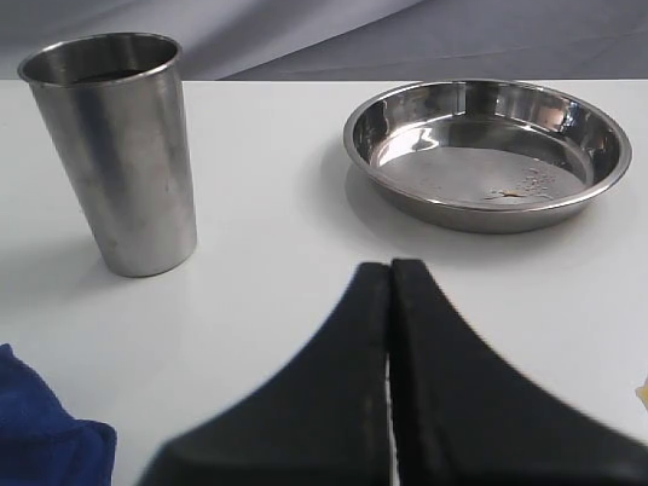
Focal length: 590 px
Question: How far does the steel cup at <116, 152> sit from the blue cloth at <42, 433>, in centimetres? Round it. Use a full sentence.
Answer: The steel cup at <116, 152> lies at a distance from the blue cloth at <42, 433> of about 14 centimetres.

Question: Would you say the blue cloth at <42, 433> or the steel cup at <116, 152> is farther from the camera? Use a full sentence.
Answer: Between the blue cloth at <42, 433> and the steel cup at <116, 152>, the one lying at greater depth is the steel cup.

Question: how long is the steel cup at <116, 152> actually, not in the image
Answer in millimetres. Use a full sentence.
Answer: From one end to the other, the steel cup at <116, 152> is roughly 155 millimetres.

